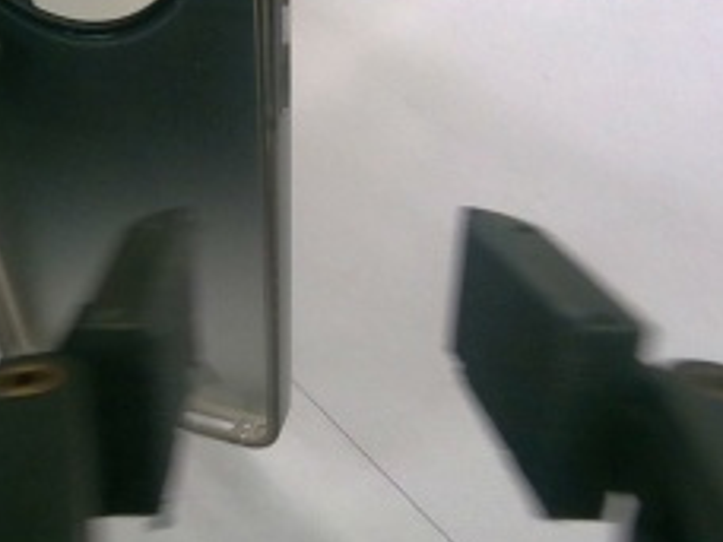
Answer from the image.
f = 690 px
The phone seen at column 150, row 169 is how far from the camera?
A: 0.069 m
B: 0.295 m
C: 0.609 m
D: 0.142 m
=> D
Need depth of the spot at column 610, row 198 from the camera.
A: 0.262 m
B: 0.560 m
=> A
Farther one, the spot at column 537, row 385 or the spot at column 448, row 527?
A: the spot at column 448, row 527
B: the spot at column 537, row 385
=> A
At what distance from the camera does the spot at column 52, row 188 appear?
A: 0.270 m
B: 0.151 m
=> B
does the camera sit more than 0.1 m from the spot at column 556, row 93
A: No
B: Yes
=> B
